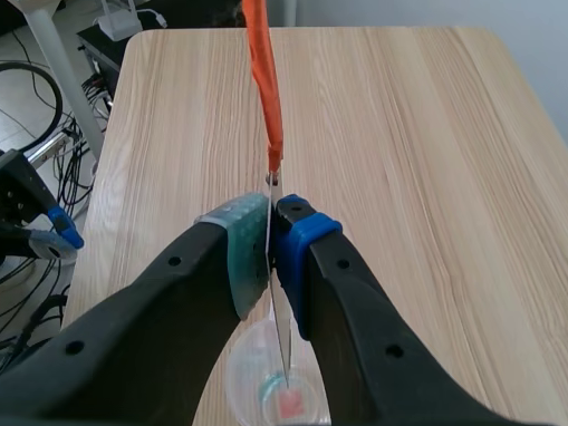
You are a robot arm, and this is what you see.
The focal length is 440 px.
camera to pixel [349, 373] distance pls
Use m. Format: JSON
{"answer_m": 0.07}
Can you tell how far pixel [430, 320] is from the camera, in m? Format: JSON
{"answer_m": 0.42}
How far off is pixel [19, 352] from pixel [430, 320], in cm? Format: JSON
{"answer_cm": 55}
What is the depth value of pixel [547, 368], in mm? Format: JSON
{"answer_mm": 393}
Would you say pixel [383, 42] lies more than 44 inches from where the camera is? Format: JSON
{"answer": false}
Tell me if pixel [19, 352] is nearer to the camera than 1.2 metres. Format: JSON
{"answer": true}
